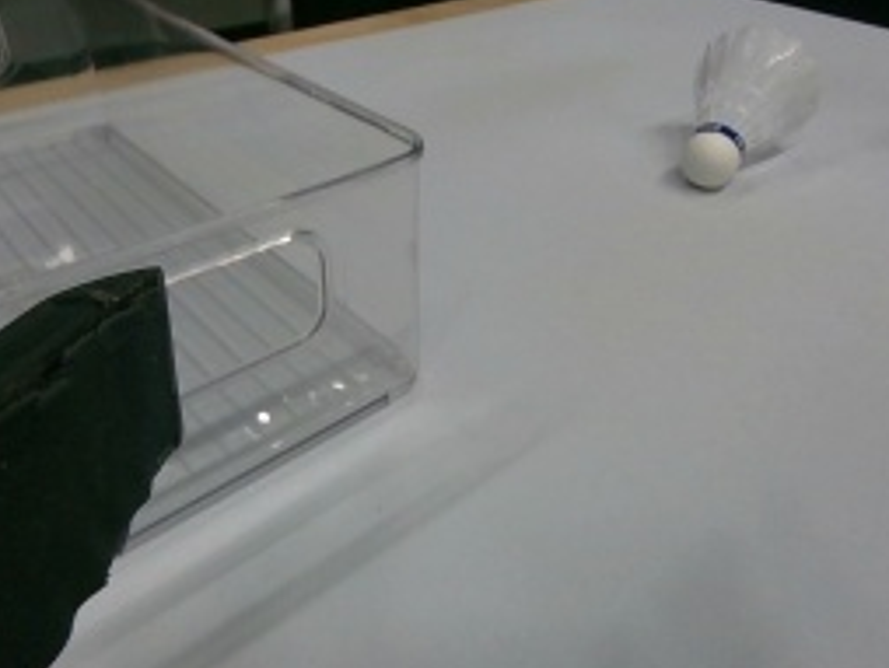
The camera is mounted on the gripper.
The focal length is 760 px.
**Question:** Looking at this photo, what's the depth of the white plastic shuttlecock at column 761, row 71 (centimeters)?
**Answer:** 35.5 cm

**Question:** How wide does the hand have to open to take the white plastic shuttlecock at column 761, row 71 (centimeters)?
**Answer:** 5.3 cm

